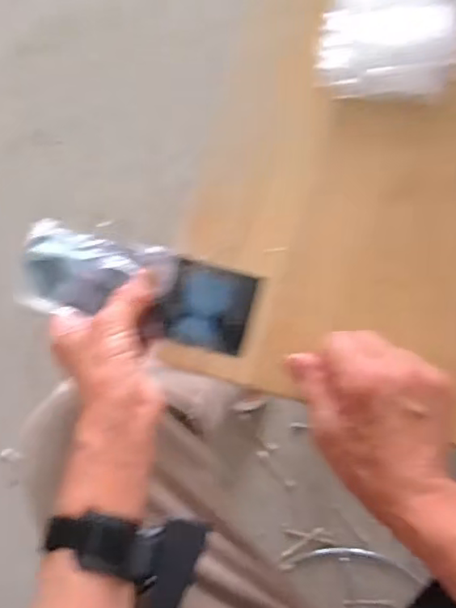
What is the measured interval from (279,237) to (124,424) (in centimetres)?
17.7

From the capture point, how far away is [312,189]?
1.490 ft

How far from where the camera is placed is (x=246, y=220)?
1.504ft

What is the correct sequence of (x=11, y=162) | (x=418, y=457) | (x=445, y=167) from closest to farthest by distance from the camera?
1. (x=418, y=457)
2. (x=445, y=167)
3. (x=11, y=162)

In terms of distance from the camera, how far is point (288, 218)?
454mm

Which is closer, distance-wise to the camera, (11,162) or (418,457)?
(418,457)

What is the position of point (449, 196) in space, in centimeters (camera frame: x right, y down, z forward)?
(14.8, -6.8, 43.5)

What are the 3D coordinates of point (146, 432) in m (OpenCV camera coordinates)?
(-0.054, 0.086, 0.389)

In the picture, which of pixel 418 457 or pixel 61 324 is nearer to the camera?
pixel 418 457

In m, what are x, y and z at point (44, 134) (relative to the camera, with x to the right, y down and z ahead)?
(-0.322, -0.283, 1.119)

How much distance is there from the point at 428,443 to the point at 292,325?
0.432 feet

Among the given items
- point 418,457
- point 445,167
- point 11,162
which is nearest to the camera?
point 418,457

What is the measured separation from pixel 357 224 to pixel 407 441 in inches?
6.61

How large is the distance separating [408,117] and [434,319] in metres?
0.136

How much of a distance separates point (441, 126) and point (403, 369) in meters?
0.175

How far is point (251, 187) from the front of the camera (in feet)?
1.516

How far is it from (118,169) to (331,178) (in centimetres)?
72.7

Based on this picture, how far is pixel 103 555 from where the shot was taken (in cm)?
33.3

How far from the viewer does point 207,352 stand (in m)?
0.441

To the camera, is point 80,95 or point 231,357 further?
point 80,95

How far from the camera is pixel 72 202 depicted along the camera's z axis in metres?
1.101

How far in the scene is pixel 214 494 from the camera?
519 mm

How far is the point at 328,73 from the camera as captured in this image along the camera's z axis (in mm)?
454
